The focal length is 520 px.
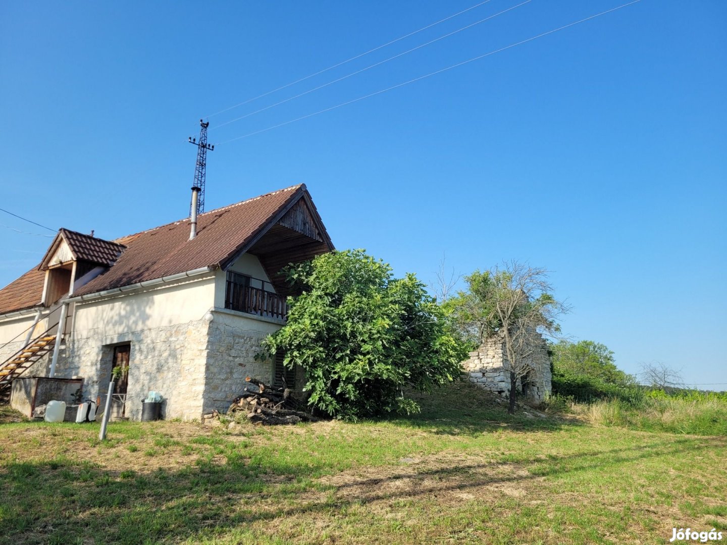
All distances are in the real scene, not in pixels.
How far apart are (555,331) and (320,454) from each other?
14144mm

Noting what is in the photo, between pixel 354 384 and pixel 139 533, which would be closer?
pixel 139 533

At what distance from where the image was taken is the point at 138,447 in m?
9.65

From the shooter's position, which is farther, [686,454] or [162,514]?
[686,454]

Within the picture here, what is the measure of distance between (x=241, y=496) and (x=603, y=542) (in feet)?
15.4

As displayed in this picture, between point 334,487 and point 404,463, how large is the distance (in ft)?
7.71

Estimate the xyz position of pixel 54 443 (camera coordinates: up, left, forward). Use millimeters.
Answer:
(-3241, 5865, 9812)

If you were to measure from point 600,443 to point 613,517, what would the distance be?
7293mm

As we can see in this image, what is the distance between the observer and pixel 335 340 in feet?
45.3

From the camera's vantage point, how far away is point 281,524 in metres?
6.24

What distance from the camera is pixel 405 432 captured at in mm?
13086

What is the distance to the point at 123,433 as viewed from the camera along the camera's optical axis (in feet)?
36.2

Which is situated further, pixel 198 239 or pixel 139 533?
pixel 198 239

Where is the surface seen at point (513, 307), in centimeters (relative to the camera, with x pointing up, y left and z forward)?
(-137, -584, 2019)

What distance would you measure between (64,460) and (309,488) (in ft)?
13.6

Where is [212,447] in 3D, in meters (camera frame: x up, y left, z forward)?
(-3.43, 2.95, 10.10)

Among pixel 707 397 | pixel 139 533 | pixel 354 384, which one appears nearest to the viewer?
pixel 139 533

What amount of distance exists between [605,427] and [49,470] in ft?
53.9

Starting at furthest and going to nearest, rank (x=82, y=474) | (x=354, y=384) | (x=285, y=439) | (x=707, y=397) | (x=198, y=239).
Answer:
(x=707, y=397), (x=198, y=239), (x=354, y=384), (x=285, y=439), (x=82, y=474)

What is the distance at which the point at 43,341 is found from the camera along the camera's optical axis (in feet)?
56.6

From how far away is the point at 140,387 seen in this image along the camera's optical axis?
1491cm

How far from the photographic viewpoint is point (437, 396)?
20.5 m

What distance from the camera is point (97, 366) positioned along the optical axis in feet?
52.7
